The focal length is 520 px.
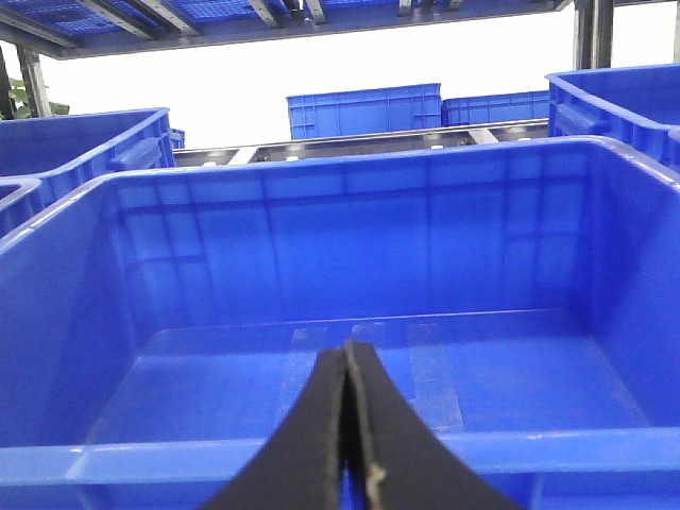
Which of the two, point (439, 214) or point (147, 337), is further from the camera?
point (147, 337)

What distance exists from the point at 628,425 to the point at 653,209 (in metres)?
0.15

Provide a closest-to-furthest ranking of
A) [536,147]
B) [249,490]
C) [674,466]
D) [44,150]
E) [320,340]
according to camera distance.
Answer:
1. [249,490]
2. [674,466]
3. [536,147]
4. [320,340]
5. [44,150]

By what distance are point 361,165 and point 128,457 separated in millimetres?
310

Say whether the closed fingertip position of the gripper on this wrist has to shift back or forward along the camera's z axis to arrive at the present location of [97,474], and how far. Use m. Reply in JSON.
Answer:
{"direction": "forward", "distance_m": 0.046}

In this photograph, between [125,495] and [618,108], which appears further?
[618,108]

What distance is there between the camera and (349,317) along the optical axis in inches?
19.63

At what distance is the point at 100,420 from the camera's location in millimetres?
406

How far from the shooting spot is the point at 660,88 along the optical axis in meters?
0.71

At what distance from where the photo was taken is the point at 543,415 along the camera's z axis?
377 mm

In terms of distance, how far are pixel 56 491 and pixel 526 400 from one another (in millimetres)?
324

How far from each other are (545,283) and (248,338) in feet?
0.91

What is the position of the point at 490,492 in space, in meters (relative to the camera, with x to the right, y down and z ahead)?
(0.019, 0.030, 0.064)

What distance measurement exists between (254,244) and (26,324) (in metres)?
0.19

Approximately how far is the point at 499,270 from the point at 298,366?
19.8 cm

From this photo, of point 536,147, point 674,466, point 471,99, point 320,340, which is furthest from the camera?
point 471,99

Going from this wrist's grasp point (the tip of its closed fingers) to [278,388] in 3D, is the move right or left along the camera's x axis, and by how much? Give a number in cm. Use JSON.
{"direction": "left", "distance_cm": 5.0}

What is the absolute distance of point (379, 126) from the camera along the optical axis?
1.47 metres

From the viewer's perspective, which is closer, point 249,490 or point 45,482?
point 249,490

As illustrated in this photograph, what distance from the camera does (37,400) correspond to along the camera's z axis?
33.9 cm

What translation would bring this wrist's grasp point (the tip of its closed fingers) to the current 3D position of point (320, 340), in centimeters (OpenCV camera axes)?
(-1.8, 5.7, 36.0)

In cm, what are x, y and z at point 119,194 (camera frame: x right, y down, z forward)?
(-18.8, -4.2, 45.5)

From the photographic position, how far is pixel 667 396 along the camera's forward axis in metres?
0.34

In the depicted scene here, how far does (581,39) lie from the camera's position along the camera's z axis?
1776 mm

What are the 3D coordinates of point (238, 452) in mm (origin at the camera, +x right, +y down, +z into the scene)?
(-31, 66, 165)

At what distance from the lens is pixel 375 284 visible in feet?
1.58

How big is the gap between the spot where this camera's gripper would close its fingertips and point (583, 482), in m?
0.09
